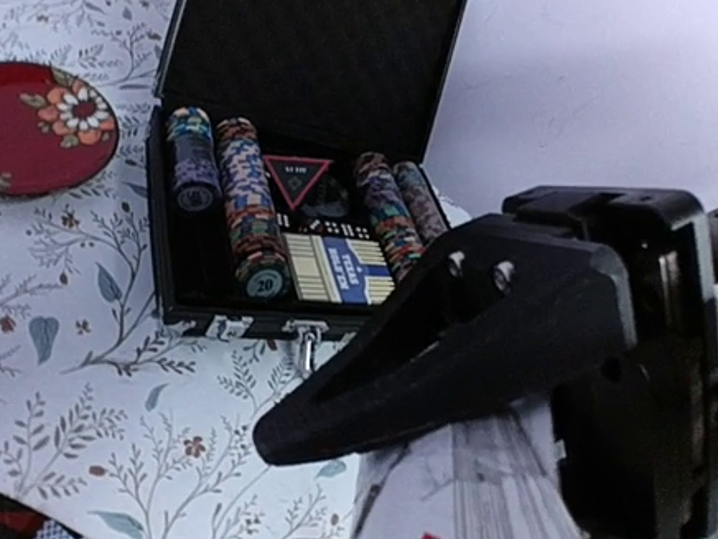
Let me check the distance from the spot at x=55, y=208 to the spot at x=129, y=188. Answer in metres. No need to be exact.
0.07 metres.

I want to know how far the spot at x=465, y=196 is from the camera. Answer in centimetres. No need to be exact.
71 centimetres.

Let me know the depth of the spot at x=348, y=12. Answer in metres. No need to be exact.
0.50 metres.

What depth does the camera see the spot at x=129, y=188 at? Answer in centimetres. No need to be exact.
41 centimetres.

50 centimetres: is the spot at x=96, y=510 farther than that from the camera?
No.

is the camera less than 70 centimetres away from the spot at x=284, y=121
Yes.

